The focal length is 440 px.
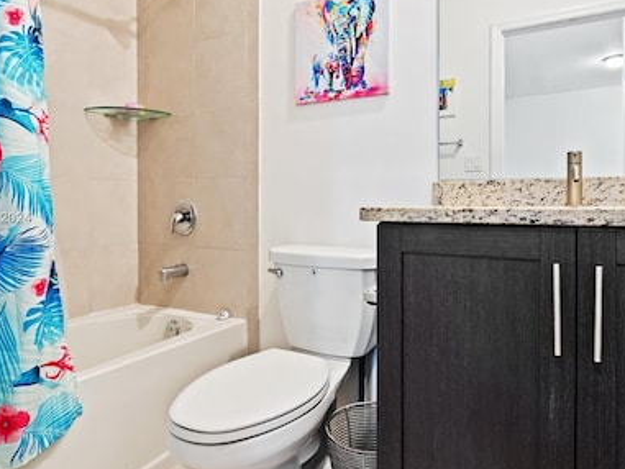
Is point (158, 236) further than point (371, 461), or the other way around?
point (158, 236)

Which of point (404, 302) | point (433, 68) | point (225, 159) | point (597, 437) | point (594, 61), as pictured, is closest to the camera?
point (597, 437)

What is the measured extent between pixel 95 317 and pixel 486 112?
5.90 feet

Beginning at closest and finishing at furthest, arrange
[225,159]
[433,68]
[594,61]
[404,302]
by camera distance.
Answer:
[404,302]
[594,61]
[433,68]
[225,159]

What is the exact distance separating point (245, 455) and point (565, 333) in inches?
29.2

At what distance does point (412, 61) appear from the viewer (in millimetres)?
1484

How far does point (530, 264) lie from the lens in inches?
29.8

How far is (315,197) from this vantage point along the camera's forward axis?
172 centimetres

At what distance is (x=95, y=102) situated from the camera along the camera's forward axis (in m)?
2.03

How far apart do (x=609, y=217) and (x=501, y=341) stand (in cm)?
29

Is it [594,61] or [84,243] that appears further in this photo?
[84,243]

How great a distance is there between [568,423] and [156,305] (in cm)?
186

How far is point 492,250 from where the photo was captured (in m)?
0.79

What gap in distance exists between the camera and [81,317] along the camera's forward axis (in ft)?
6.55

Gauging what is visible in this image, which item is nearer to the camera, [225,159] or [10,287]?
[10,287]

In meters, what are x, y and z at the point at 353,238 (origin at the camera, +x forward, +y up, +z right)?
(1.65, -0.01, 0.16)

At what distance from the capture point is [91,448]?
55.4 inches

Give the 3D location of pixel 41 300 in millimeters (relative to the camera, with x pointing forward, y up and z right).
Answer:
(1261, -177, -726)

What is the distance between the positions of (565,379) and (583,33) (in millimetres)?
1030

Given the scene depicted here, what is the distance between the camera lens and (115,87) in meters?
2.10

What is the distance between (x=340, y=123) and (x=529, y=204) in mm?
738

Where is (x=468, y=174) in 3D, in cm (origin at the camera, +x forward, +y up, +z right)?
(140, 20, 52)

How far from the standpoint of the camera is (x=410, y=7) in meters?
1.47
